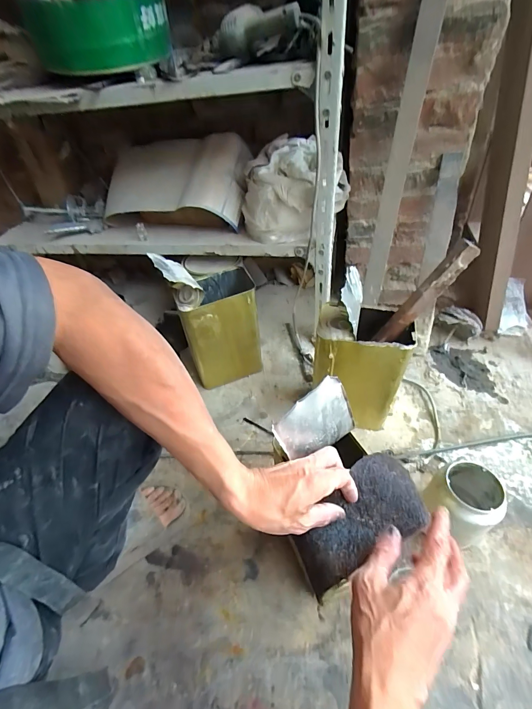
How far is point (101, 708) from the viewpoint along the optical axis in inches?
18.35

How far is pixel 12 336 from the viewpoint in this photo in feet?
0.779

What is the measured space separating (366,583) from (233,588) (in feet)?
1.162

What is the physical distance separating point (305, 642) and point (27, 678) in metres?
0.365

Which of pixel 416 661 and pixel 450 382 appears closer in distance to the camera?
pixel 416 661

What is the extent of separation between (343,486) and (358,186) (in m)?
0.689

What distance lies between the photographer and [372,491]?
0.407 meters

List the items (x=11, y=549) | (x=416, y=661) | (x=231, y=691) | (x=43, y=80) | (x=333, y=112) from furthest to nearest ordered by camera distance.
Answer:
(x=43, y=80)
(x=333, y=112)
(x=231, y=691)
(x=11, y=549)
(x=416, y=661)

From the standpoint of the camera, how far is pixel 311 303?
1101mm

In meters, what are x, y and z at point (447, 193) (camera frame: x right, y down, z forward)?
(0.393, -0.349, 0.751)

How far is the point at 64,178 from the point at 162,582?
1127 mm

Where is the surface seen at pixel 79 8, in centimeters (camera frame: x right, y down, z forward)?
(-33.3, -61.8, 59.5)

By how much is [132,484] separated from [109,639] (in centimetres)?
30.6

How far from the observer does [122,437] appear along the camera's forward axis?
358 millimetres

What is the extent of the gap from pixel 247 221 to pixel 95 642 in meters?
0.847

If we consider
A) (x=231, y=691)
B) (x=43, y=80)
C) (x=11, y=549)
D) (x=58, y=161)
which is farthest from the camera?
(x=58, y=161)

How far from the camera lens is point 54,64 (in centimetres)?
67.8

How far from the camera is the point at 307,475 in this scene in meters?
0.343

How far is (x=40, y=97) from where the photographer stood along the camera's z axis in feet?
2.187

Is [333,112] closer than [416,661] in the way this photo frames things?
No

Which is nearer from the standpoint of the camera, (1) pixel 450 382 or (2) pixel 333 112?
(2) pixel 333 112

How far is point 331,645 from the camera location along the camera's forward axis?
1.652 feet

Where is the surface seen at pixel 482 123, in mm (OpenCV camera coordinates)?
(573, -613, 918)
